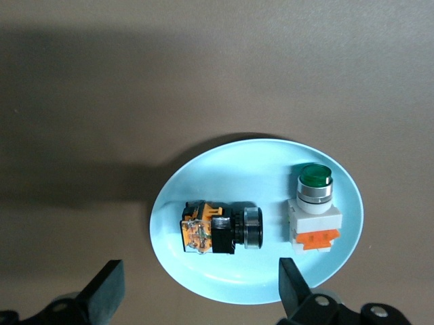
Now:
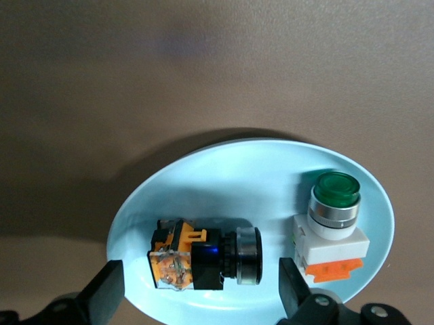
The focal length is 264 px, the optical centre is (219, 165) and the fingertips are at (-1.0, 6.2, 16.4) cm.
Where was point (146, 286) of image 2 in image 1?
[173, 254]
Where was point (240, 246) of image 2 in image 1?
[246, 219]
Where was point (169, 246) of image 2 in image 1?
[195, 218]
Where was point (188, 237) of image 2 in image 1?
[209, 212]
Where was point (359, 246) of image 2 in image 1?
[334, 219]
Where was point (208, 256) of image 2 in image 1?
[223, 225]
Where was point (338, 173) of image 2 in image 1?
[317, 165]
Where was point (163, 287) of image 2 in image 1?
[190, 251]
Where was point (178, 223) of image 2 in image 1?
[201, 203]
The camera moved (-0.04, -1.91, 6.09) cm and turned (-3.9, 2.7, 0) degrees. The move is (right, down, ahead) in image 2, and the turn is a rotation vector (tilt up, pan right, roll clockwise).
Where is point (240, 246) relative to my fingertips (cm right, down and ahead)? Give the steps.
Match in image 1: (246, 219)
Lens distortion: small
Without the rotation = (246, 219) rotated by (3.9, -2.7, 0) degrees = (233, 200)
Disparity in y = 200 − 246 = -46 px
Pixels from centre = 200 − 165 = 35 px
Depth = (focal length × move down − pixels from centre × move ahead) / disparity = (264 × (-1.91) − 35 × 6.09) / (-46) = (-504.24 − 213.15) / (-46) = -717.39 / (-46) = 15.6 cm
Right of the camera = (x − centre x) × depth / focal length = (240 − 219) × 15.6 / 264 = 1.2 cm
Down from the camera = (y − centre y) × depth / focal length = (246 − 165) × 15.6 / 264 = 4.8 cm
From the fingertips = (right, down, depth) − fingertips = (1.2, 4.8, 15.6) − (-1.0, 6.2, 16.4) = (2.2, -1.4, -0.8) cm
Would the fingertips close on that exact spot? maybe
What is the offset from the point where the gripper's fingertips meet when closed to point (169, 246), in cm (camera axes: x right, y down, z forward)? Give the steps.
Match in image 1: (195, 218)
Lens distortion: small
Without the rotation = (195, 218) rotated by (3.9, -2.7, 0) degrees = (183, 200)
Disparity in y = 200 − 246 = -46 px
Pixels from centre = 200 − 165 = 35 px
Depth = (focal length × move down − pixels from centre × move ahead) / disparity = (264 × (-1.91) − 35 × 6.09) / (-46) = (-504.24 − 213.15) / (-46) = -717.39 / (-46) = 15.6 cm
Right of the camera = (x − centre x) × depth / focal length = (169 − 219) × 15.6 / 264 = -3.0 cm
Down from the camera = (y − centre y) × depth / focal length = (246 − 165) × 15.6 / 264 = 4.8 cm
From the fingertips = (right, down, depth) − fingertips = (-3.0, 4.8, 15.6) − (-1.0, 6.2, 16.4) = (-2.0, -1.4, -0.8) cm
Would the fingertips close on that exact spot? maybe
